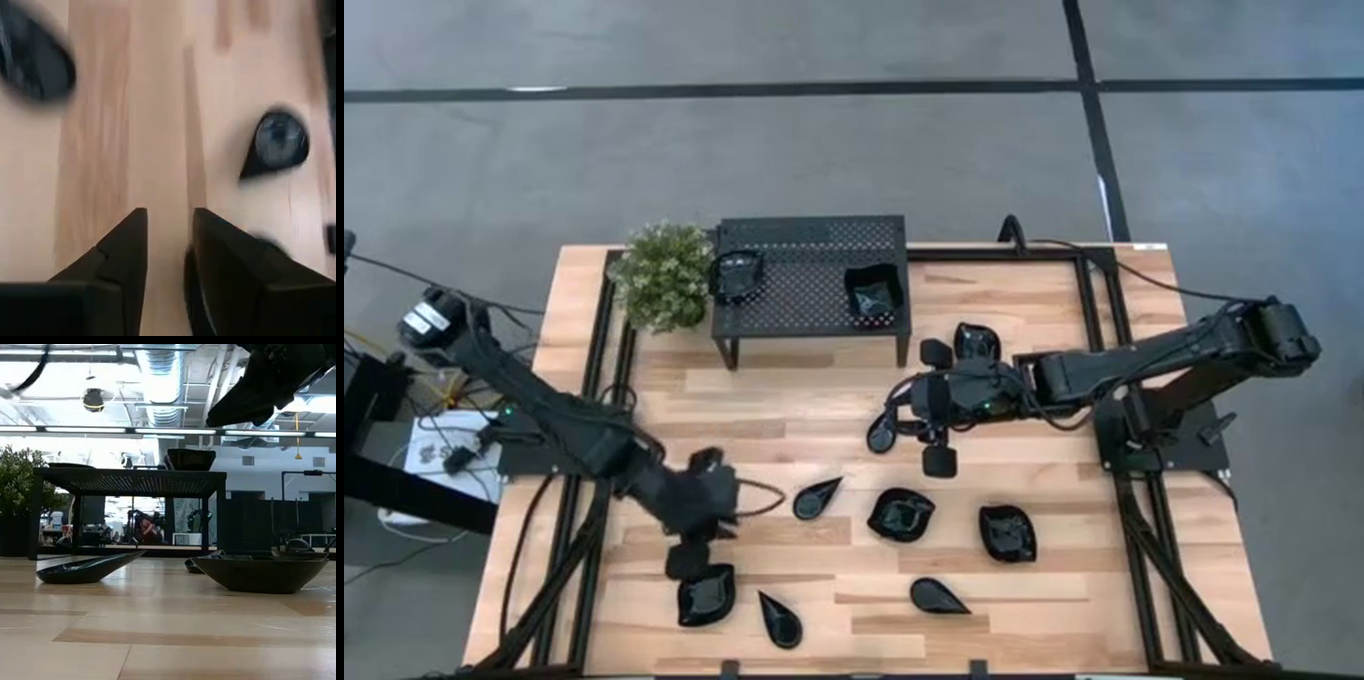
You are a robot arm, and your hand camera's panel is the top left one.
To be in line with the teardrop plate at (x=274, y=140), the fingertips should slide 3.5 in to the right.
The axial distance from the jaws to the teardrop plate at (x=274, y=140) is 5.2 in.
